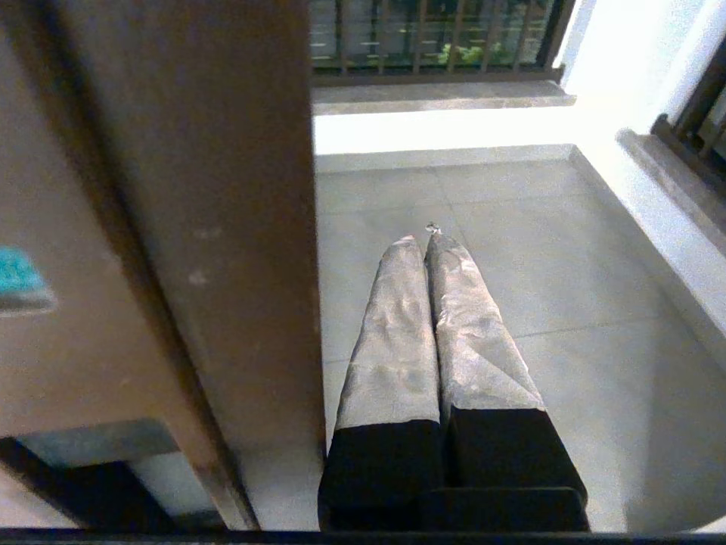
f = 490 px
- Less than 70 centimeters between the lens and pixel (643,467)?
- no
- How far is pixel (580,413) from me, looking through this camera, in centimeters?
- 122.5 centimeters
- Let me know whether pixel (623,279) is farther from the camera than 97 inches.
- no
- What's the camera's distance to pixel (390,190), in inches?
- 69.6 inches
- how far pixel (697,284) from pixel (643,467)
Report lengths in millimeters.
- 587 millimeters
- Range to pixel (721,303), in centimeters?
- 131.5 centimeters
